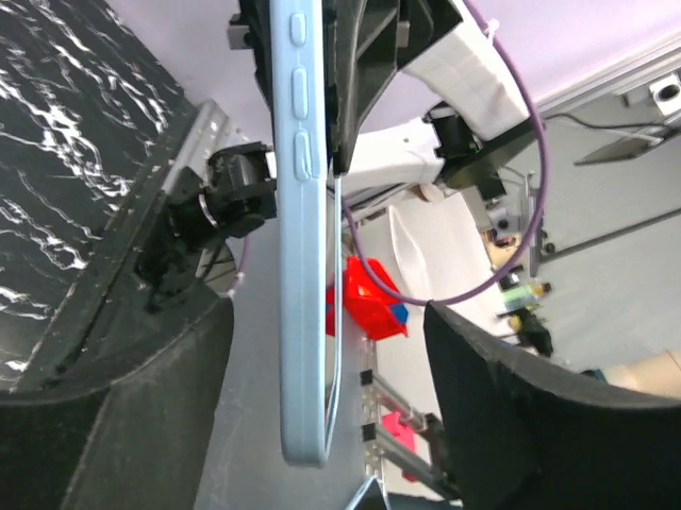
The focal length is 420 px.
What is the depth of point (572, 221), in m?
2.762
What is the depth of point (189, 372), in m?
0.107
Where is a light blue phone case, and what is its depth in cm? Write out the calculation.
Pixel: (296, 27)
Endpoints: (280, 233), (325, 231)
Span in pixels = sqrt((325 - 280)^2 + (233 - 231)^2) = 45 px
Physical span ≈ 1.1 cm
Distance from the camera = focal length * physical span / span in pixels = 420 * 1.1 / 45 = 10.3 cm
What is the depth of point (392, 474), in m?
0.803
